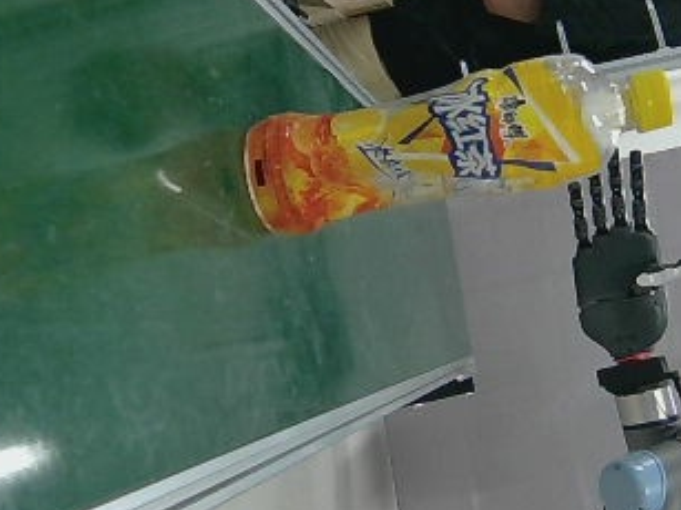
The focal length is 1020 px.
Which one's further back, the point at (546,240) or the bottle at (446,140)?
Answer: That's the point at (546,240).
Tell me the distance from the camera to the point at (200,41). Report lengths in mm.
Answer: Approximately 492 millimeters.
Report the point-to-point distance between the bottle at (446,140) and the point at (54,331). Report lengths in mm.
Answer: Approximately 287 millimeters.
How far away from the viewer does the point at (94,87) sit? Report lengths in mm.
Answer: Roughly 361 millimeters from the viewpoint.
Camera-to-point at (54,331) range? Report lengths in mm.
Answer: I'd say 303 millimeters.
